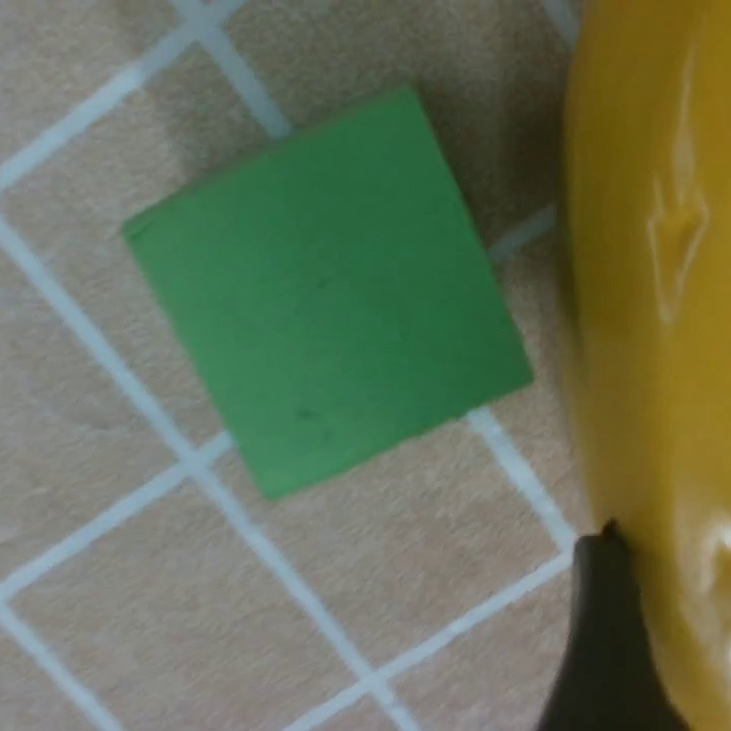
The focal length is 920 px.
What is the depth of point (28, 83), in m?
0.13
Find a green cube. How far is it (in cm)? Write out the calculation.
Location: (313, 257)
Edge pixels: (265, 153), (401, 441)
Apparent span = sqrt((401 - 265)**2 + (441 - 153)**2) = 318 px
Real span ~ 3.7 cm
Depth = focal length * real span / apparent span = 920 * 3.7 / 318 = 10.7 cm
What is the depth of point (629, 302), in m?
0.10
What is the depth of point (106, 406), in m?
0.15
